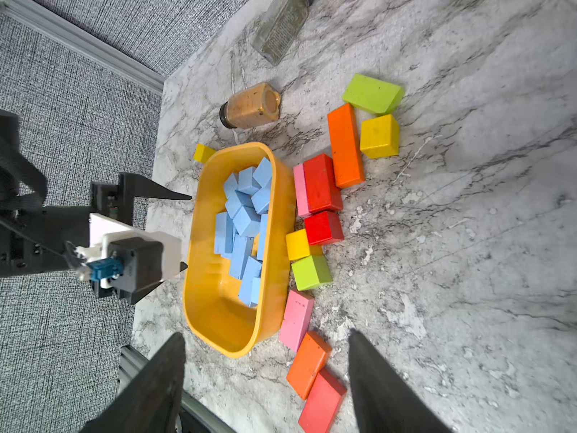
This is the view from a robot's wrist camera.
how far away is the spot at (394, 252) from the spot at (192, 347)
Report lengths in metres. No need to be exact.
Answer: 0.39 m
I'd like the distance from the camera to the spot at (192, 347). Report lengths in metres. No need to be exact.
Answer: 0.44 m
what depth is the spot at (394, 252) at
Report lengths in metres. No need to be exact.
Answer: 0.26 m
